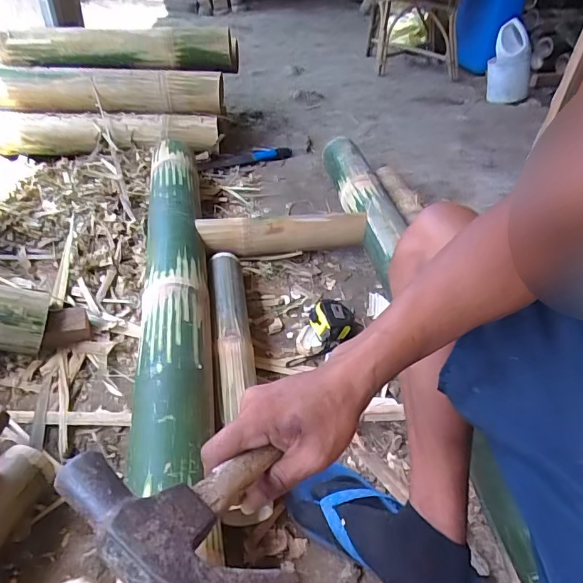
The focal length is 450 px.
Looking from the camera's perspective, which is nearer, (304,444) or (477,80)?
(304,444)

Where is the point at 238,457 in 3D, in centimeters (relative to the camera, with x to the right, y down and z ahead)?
(-3.6, 11.2, 30.5)

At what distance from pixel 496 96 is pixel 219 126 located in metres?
1.315

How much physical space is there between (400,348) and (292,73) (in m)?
1.996

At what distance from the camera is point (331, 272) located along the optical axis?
3.215 feet

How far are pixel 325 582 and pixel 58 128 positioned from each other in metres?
1.200

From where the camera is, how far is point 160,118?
117.2cm

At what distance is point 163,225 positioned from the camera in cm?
83.8

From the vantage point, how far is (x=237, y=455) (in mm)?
306

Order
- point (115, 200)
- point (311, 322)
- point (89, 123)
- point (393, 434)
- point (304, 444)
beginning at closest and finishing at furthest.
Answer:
point (304, 444), point (393, 434), point (311, 322), point (115, 200), point (89, 123)

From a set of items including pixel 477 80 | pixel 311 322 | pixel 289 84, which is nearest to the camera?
pixel 311 322

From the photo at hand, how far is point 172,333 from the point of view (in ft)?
2.182

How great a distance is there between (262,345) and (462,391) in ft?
1.412

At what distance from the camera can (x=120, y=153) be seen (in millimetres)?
1152

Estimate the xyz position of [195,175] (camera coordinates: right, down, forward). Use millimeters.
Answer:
(-230, -278, 1080)

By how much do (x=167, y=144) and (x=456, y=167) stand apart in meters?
0.858

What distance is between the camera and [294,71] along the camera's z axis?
2.057m

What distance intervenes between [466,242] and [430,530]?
0.316 metres

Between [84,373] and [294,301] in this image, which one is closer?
[84,373]

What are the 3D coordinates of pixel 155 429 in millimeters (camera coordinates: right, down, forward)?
(-167, 168, 554)

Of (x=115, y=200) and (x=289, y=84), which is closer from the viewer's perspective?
(x=115, y=200)

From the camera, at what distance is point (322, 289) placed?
3.066ft

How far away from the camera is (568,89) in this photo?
41.14 inches
